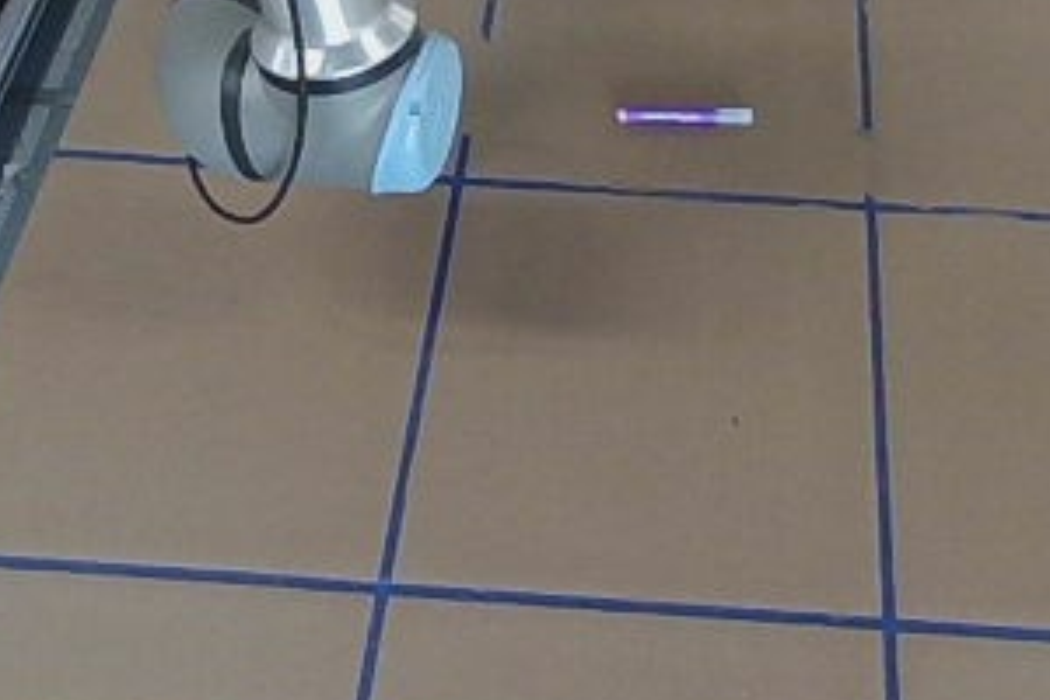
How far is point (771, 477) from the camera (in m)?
1.08
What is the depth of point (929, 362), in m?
1.15
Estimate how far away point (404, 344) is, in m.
1.15
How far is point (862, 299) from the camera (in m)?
1.18
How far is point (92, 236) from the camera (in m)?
1.22
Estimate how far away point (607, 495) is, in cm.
106.7
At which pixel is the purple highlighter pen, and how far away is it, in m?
(635, 113), 1.293 m
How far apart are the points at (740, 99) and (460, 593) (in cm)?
56.8
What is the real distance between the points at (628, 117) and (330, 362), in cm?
38.1
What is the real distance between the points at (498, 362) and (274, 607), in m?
0.28
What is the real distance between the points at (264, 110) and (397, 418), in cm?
32.6
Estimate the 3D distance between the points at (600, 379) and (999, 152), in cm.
46.7
